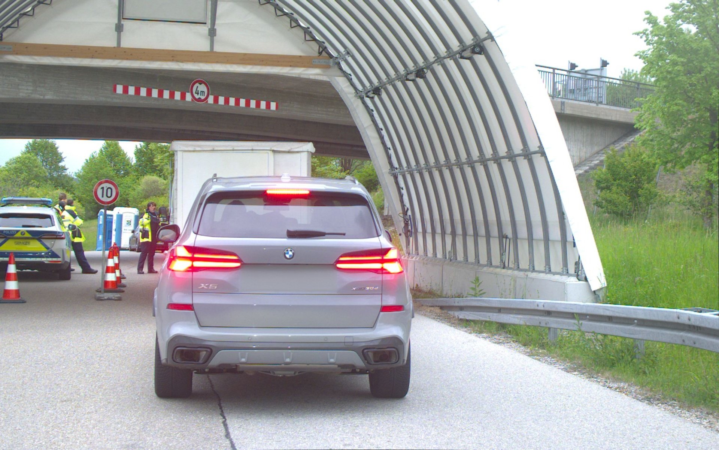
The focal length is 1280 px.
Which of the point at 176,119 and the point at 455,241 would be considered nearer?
the point at 455,241

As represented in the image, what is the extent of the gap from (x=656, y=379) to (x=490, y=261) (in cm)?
1064

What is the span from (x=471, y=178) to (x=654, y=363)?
35.2 feet

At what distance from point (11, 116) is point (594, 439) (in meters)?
35.5

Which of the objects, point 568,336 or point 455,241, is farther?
point 455,241

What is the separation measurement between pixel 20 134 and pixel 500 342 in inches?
1386

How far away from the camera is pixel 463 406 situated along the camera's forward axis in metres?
10.0

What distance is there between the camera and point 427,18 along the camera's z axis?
20.8m

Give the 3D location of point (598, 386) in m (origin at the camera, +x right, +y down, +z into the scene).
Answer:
(2.11, 1.44, 11.20)

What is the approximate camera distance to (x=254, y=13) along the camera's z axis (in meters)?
26.8

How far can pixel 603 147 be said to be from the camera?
49767mm

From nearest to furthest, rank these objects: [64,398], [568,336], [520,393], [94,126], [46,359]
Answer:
[64,398]
[520,393]
[46,359]
[568,336]
[94,126]

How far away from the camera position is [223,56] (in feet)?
87.1

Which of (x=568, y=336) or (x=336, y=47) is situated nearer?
(x=568, y=336)

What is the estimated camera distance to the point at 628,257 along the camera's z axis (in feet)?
62.4

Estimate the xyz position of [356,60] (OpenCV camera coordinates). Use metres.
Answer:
(-0.01, -3.25, 26.37)

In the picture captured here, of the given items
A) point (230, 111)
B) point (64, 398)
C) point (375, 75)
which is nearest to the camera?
point (64, 398)

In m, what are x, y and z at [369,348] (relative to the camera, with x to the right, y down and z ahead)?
(0.09, 0.92, 9.22)

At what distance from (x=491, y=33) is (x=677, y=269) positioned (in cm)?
444

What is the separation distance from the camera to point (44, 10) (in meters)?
25.9

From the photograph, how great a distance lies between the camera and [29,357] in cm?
1287

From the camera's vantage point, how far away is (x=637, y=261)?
61.0ft

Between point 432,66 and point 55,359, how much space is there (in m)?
11.4
